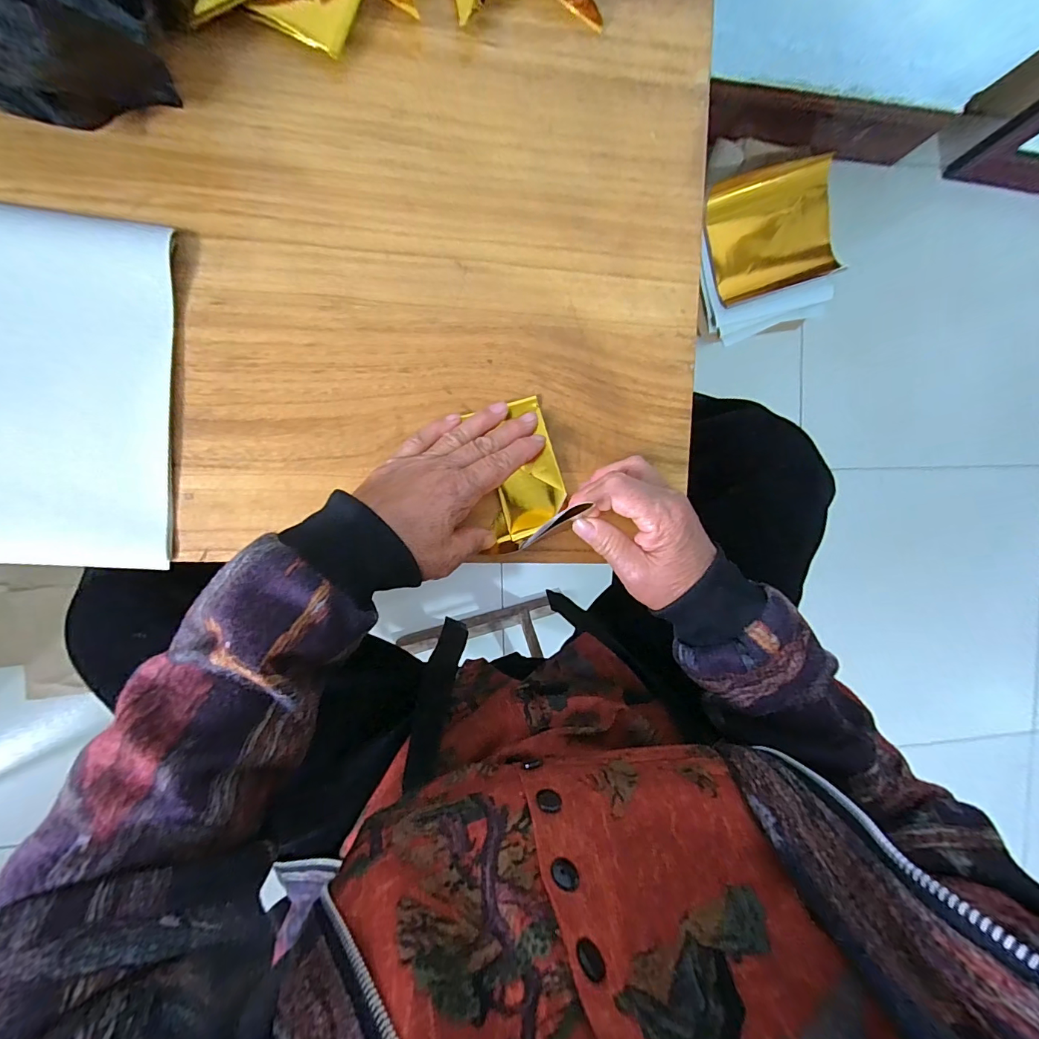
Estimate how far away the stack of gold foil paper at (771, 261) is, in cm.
82.2
